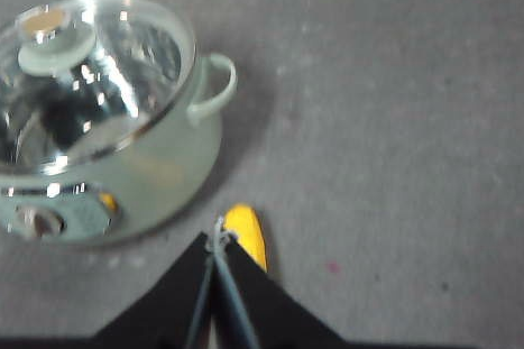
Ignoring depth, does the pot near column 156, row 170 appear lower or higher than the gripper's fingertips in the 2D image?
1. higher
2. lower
1
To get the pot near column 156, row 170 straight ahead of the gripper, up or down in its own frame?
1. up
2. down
2
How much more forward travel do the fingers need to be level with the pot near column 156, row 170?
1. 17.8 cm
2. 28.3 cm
2
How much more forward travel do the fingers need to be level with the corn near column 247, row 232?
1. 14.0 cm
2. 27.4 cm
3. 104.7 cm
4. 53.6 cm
2
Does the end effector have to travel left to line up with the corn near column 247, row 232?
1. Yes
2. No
2
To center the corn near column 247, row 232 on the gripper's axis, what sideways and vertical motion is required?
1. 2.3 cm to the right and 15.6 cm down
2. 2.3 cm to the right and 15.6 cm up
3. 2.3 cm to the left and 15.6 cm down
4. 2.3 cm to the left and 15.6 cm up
1
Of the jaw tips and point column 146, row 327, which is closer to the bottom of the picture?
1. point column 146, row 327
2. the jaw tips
1
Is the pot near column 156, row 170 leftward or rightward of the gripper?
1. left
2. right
1
